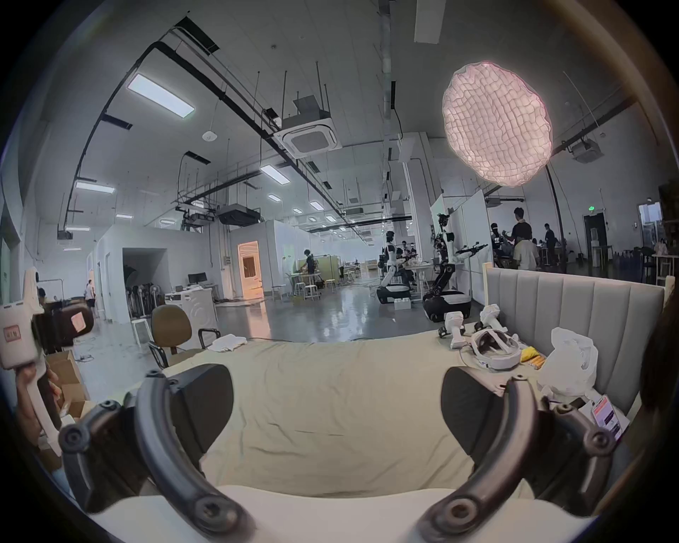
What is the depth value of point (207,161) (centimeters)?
527.4

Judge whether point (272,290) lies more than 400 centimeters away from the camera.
yes

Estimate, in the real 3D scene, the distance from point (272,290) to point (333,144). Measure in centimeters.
519.2

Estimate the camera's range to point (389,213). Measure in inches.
293.6

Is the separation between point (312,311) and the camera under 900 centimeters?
yes

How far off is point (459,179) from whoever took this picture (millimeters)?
6034

